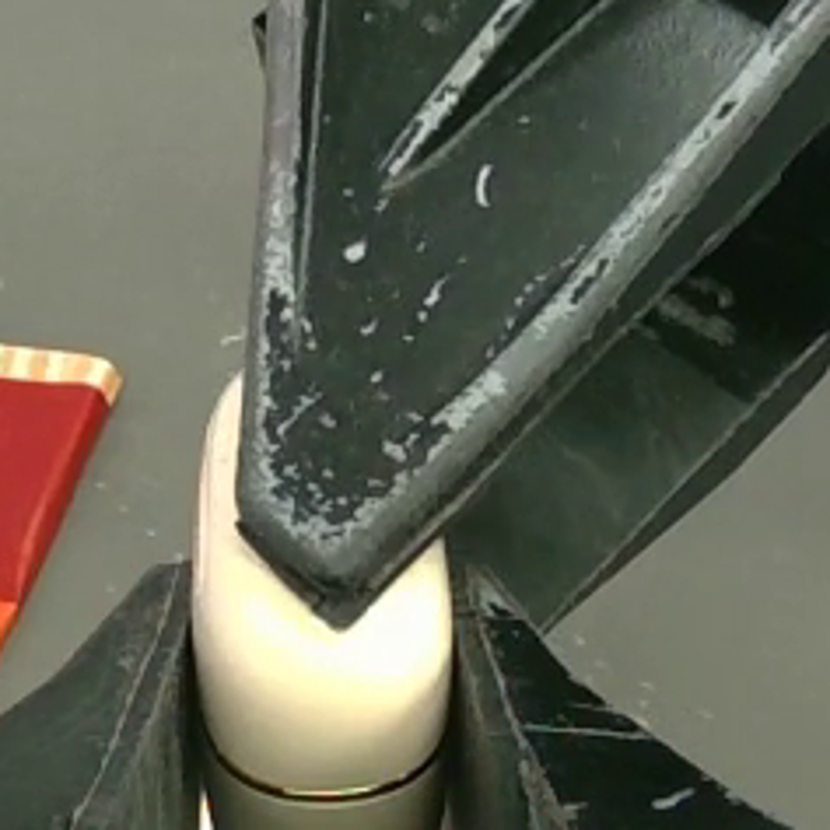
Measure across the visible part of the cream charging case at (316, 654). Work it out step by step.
Actual span ~ 2.1 cm
Edges: (194, 654), (450, 654)
Apparent span = 450 - 194 = 256 px
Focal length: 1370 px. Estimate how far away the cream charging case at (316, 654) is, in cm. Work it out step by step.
Depth = focal length * actual span / apparent span = 1370 * 2.1 / 256 = 11.2 cm
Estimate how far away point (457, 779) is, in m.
0.116
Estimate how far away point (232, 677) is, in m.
0.110
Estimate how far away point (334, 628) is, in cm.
10.9
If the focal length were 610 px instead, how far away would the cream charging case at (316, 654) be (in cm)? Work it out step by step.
Depth = focal length * actual span / apparent span = 610 * 2.1 / 256 = 5.0 cm
